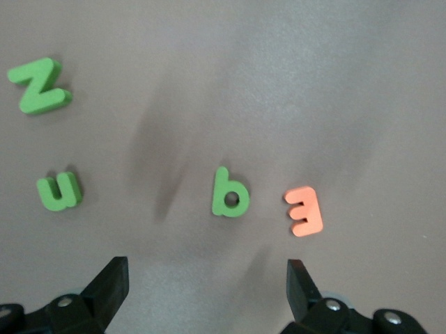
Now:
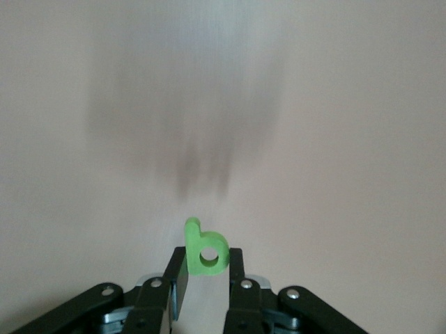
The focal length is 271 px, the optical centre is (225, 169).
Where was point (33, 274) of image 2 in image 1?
out of view
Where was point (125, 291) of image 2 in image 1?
on the gripper
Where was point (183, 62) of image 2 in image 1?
[143, 295]
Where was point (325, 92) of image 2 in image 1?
out of view
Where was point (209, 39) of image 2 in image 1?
[173, 282]
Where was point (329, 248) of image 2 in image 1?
out of view
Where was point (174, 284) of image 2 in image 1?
on the gripper
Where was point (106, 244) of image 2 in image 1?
out of view
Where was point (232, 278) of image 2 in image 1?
on the gripper
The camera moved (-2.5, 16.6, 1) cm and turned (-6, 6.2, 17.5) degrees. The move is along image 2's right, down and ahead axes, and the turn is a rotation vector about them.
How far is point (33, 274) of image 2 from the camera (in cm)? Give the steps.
In image 1: out of view, so can't triangulate
Depth by eye ≈ 20.7 cm
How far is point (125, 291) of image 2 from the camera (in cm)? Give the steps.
In image 1: it moves with the camera, so can't triangulate
Depth by eye ≈ 22.0 cm
